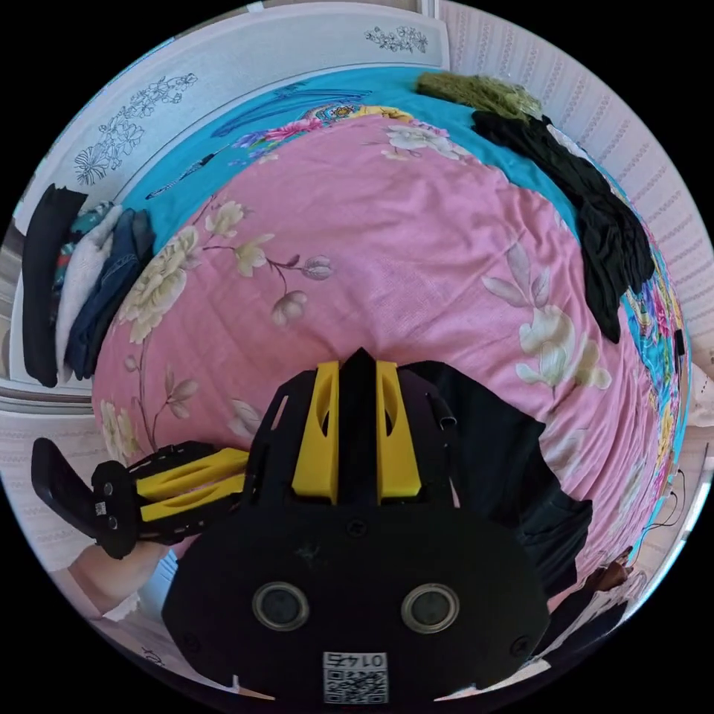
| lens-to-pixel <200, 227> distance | 18.9cm |
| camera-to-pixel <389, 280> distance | 15.8cm |
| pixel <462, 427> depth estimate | 13.9cm |
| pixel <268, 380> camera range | 15.7cm |
